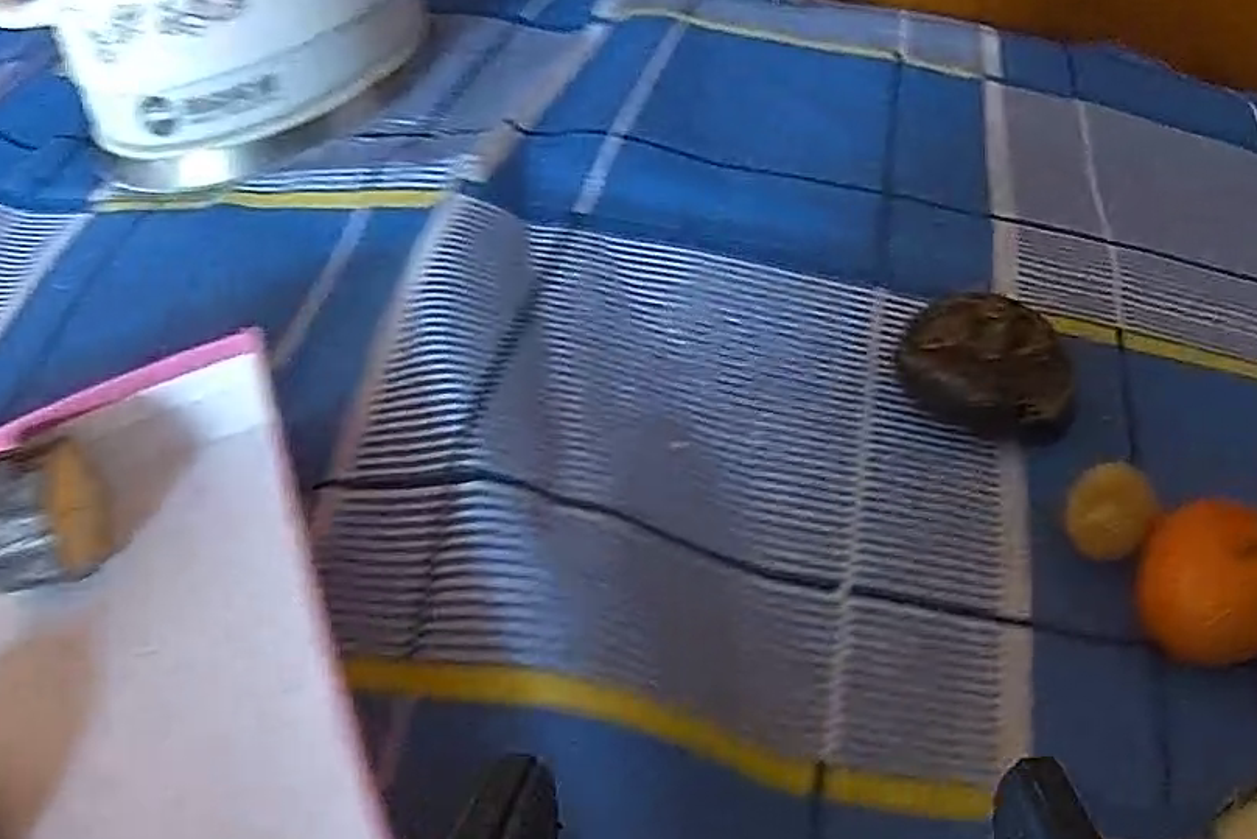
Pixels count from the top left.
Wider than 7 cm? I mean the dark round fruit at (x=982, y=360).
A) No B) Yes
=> A) No
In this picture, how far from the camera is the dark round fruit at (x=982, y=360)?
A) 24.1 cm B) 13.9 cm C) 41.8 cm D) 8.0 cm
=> A) 24.1 cm
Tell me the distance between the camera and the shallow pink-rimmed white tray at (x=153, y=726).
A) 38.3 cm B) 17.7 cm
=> B) 17.7 cm
